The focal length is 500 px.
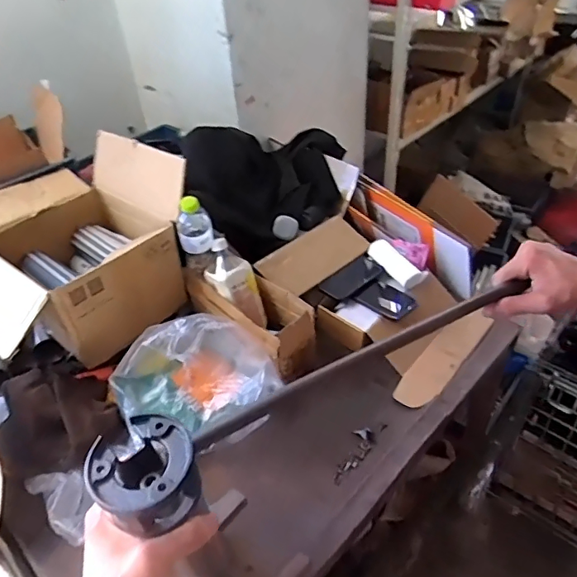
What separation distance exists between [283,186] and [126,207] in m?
0.391

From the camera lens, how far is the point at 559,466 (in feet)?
4.023

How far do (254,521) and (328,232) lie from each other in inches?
26.19

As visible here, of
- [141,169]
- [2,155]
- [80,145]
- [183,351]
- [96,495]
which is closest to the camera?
[96,495]

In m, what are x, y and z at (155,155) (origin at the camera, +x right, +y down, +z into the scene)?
(-0.262, -0.262, 0.985)

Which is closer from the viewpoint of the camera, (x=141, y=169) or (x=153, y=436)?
(x=153, y=436)

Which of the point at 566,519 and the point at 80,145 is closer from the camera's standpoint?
the point at 566,519

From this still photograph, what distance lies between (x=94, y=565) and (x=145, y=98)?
1666 millimetres

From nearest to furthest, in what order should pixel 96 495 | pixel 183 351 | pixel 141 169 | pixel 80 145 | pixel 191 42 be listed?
pixel 96 495, pixel 183 351, pixel 141 169, pixel 191 42, pixel 80 145

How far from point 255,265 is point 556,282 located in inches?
26.11

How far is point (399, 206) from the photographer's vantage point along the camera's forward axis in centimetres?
124.1

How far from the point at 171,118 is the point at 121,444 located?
4.003 ft

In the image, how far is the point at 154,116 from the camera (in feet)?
5.789

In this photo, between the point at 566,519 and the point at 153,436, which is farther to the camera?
the point at 566,519

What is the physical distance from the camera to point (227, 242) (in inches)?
39.71

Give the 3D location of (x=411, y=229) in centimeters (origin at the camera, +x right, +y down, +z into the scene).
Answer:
(30.6, -14.8, 124.7)

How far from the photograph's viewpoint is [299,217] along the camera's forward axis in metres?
1.223

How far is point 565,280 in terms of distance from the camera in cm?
54.6

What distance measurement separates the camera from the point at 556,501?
1304 mm

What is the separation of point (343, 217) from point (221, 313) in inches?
17.36

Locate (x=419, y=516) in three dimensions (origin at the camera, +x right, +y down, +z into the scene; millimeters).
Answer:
(361, 627, 1375)

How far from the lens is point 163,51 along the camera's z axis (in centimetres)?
158.5

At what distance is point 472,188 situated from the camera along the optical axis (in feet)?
8.880
